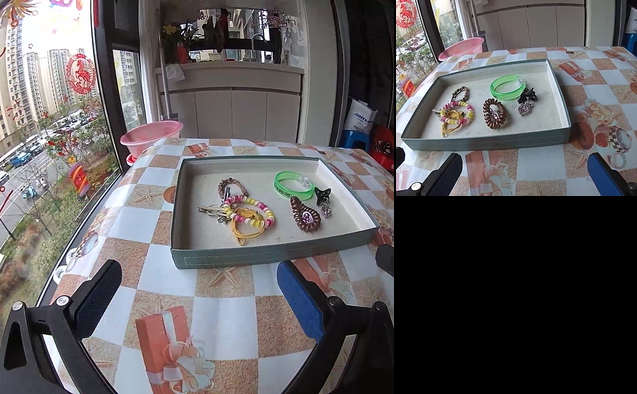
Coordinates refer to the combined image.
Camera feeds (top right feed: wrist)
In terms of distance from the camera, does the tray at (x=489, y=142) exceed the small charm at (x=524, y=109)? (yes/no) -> No
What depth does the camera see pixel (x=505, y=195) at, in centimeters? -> 15.3cm
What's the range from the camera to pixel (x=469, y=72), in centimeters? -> 35.9cm
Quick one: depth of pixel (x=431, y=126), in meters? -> 0.266m
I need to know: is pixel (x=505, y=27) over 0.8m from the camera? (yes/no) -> Yes
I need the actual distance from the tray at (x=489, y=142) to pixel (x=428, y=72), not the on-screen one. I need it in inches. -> 45.8in
